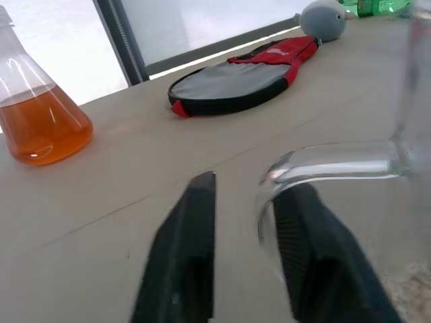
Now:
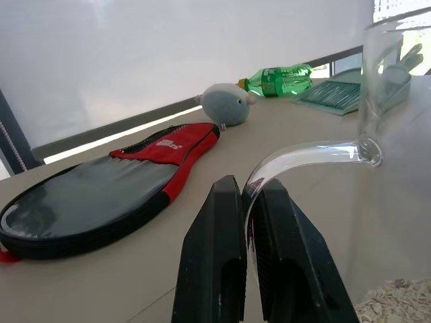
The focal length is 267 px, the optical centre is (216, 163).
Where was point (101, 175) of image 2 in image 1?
[226, 72]
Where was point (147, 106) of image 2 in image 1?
[239, 29]
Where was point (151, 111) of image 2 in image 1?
[242, 34]
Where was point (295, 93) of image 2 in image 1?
[393, 10]
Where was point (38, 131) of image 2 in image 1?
[152, 50]
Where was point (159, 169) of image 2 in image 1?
[273, 67]
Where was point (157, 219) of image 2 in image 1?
[279, 96]
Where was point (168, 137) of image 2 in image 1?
[275, 47]
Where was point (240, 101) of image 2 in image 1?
[339, 16]
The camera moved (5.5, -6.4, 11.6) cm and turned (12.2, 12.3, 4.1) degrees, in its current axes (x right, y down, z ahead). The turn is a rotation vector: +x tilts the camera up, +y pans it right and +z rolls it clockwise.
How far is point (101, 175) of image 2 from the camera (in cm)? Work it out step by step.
Match in image 1: (226, 72)
Lens distortion: small
With the camera's turn undone = (226, 72) rotated by (-12.2, -12.3, -4.1) degrees = (165, 133)
Shift in x = 165 - 101 = 64 px
Pixels from centre = 165 - 216 = -51 px
Depth = (focal length * move right - pixels from centre * move ahead) / shift = (267 * 5.5 - (-51) * 11.6) / 64 = (1468.5 - (-591.6)) / 64 = 2060.1 / 64 = 32.2 cm
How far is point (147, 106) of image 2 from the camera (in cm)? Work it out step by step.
Match in image 1: (239, 29)
Lens distortion: small
With the camera's turn undone = (239, 29) rotated by (-12.2, -12.3, -4.1) degrees = (175, 94)
Shift in x = 175 - 147 = 28 px
Pixels from centre = 175 - 216 = -41 px
Depth = (focal length * move right - pixels from centre * move ahead) / shift = (267 * 5.5 - (-41) * 11.6) / 28 = (1468.5 - (-475.6)) / 28 = 1944.1 / 28 = 69.4 cm
